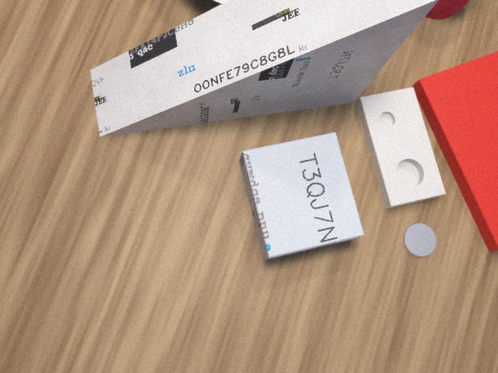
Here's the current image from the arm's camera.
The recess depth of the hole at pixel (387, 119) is 0.3 cm.
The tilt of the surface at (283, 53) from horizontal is 34°.
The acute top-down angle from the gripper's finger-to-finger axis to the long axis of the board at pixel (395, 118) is 77°.
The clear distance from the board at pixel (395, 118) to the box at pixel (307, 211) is 2.7 cm.
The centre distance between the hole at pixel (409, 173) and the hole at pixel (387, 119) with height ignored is 3.7 cm.
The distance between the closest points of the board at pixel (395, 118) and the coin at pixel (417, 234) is 1.4 cm.
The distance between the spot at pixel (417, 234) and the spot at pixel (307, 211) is 7.9 cm.
